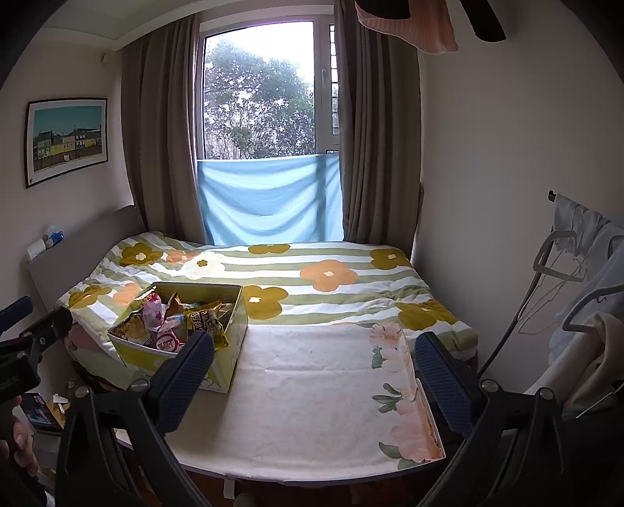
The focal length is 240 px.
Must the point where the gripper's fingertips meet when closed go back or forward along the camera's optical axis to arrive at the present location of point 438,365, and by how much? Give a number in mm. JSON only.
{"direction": "back", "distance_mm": 41}

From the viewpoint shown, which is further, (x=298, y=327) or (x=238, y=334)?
(x=298, y=327)

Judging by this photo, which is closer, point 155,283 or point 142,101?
point 155,283

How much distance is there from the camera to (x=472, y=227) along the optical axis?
888 mm

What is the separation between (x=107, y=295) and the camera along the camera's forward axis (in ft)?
2.732

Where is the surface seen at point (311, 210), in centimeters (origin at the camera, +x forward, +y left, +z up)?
(174.3, 1.3, 41.6)

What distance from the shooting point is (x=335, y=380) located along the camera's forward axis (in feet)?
1.596

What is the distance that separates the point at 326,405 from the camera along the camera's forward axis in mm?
429

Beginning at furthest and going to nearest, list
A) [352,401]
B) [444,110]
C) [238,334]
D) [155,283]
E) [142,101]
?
[142,101] > [444,110] > [155,283] > [238,334] > [352,401]

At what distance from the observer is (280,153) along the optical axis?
5.201 feet

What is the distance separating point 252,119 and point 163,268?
1.182 meters

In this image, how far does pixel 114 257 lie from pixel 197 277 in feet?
2.151

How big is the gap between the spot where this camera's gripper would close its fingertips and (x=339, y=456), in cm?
35.7

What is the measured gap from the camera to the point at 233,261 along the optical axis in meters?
1.369

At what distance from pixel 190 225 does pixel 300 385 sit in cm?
161.1

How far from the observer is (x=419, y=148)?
128.3 cm

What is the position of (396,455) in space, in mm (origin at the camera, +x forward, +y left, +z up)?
(311, -149, -336)

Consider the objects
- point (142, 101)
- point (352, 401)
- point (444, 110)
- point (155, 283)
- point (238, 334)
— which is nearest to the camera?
point (352, 401)

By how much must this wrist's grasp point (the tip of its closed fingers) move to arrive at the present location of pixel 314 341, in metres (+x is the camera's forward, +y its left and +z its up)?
(0.467, -0.002, -0.154)

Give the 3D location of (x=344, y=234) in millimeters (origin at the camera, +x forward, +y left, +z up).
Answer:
(1664, -222, 231)

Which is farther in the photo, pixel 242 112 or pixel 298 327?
pixel 242 112

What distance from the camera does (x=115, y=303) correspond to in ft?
2.704

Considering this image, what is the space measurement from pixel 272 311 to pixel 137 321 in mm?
613

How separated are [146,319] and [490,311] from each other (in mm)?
1130

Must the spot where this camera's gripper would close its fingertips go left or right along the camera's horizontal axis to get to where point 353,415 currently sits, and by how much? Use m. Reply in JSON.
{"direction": "right", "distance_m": 0.079}

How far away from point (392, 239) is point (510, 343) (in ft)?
3.692

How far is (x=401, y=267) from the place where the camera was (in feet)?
4.120
